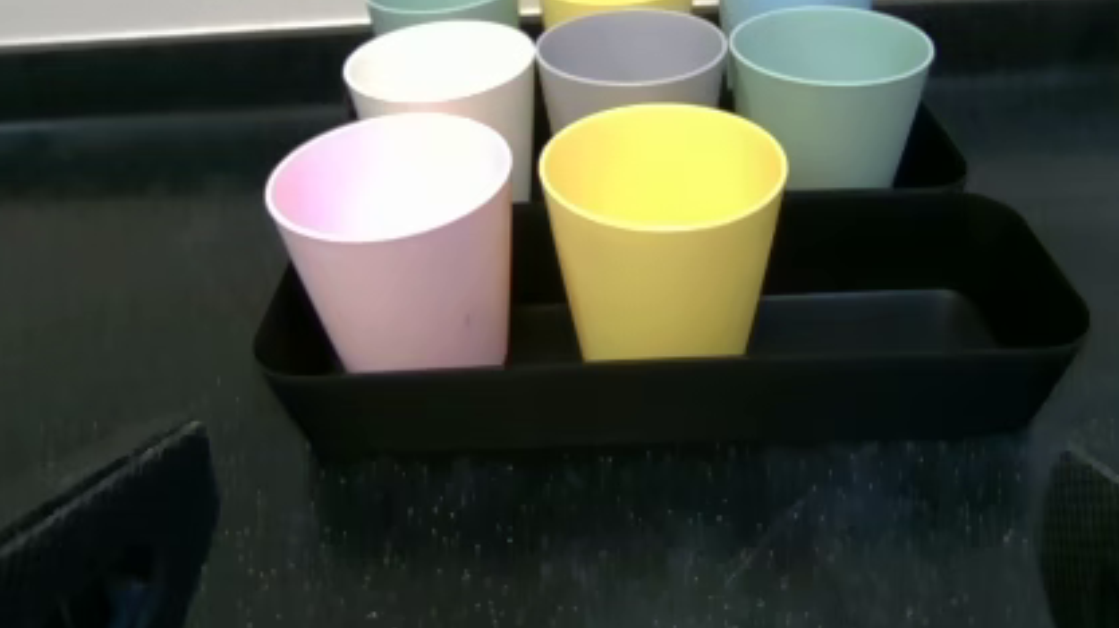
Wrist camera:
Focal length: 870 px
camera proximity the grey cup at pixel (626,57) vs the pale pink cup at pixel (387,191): the pale pink cup
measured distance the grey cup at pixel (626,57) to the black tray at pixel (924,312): 16.0 cm
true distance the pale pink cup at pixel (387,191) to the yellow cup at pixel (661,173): 9.5 cm
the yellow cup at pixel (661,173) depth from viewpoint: 30.3 cm
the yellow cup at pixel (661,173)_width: 6.4 cm
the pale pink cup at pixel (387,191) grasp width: 6.7 cm
